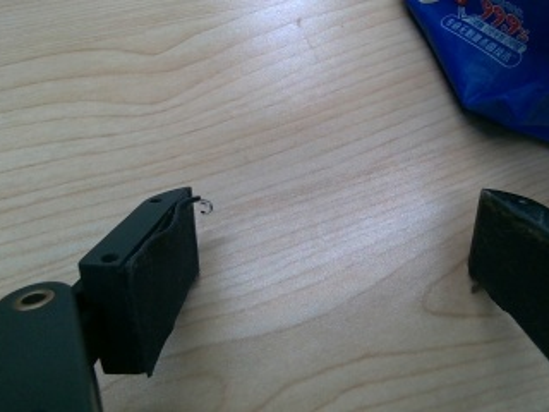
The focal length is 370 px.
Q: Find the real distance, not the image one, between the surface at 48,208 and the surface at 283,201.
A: 7.1 cm.
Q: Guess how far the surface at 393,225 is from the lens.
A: 10.6 cm.
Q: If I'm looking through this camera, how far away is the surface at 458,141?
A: 11.9 cm.
